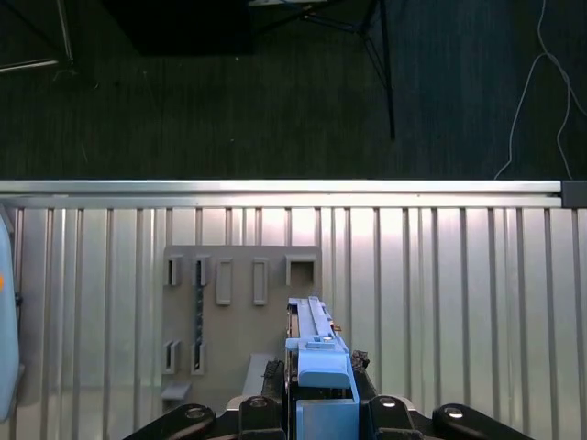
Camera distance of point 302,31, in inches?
Estimated at 53 in.

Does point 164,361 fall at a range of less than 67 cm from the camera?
yes

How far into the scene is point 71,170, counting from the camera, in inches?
About 51 in.

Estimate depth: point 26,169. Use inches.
Somewhere near 51 in.

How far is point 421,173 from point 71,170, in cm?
Approximately 127 cm.

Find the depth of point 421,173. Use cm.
It's about 132 cm away.

